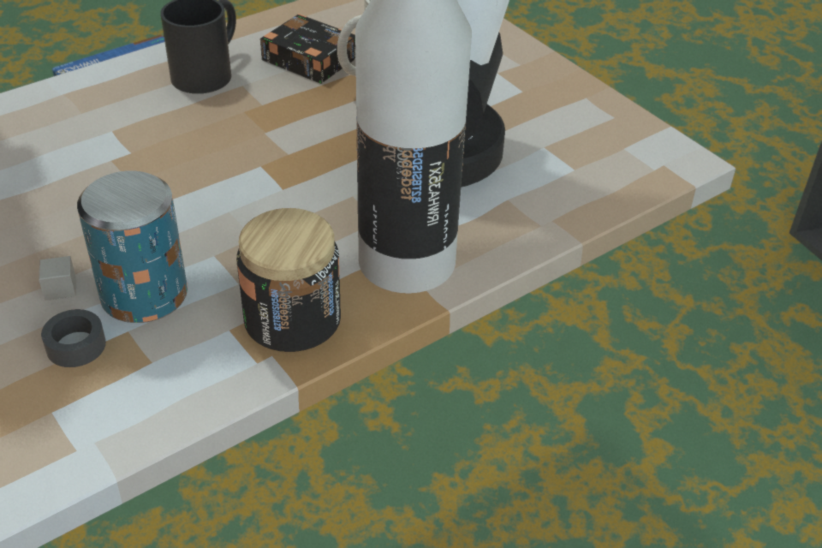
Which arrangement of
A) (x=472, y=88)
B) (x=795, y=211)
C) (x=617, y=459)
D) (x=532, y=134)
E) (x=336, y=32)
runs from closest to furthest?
1. (x=472, y=88)
2. (x=532, y=134)
3. (x=336, y=32)
4. (x=617, y=459)
5. (x=795, y=211)

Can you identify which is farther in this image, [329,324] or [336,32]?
[336,32]

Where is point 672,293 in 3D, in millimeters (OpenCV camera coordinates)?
(550, 41, 2195)

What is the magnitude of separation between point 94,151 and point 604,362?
4.095ft

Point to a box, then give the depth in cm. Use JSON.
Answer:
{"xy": [306, 48], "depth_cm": 115.5}

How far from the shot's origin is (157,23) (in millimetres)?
2968

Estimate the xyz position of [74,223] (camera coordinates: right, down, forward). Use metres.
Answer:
(-0.313, -0.047, 0.970)

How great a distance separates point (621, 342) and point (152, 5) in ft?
5.81

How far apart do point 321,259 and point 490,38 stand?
284 millimetres

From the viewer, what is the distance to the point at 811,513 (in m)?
1.80

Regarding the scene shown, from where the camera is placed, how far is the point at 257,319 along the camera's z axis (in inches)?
32.89

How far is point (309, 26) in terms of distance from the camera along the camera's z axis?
1.19 m

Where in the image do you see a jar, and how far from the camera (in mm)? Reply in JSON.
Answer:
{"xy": [288, 279], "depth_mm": 800}

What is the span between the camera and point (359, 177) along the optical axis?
865 mm

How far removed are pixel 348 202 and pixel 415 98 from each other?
0.24 m

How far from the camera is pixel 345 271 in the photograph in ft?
3.05

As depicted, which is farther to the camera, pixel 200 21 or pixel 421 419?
pixel 421 419

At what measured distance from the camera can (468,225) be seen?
982 mm

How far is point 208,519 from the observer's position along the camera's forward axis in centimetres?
175.8
